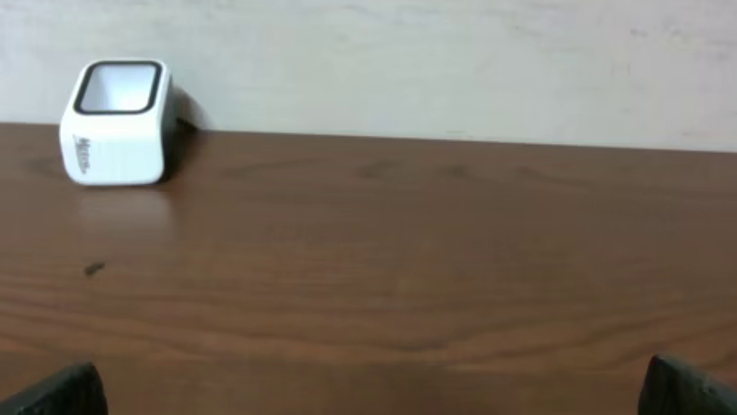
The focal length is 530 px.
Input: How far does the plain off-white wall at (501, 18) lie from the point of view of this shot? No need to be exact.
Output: approximately 55 centimeters
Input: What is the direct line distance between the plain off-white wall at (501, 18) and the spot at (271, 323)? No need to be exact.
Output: approximately 39 centimeters
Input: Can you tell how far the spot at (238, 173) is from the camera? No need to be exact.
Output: approximately 52 centimeters
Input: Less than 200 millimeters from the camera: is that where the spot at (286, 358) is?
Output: no
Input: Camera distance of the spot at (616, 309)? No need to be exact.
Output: approximately 37 centimeters
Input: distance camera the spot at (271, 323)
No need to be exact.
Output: approximately 35 centimeters
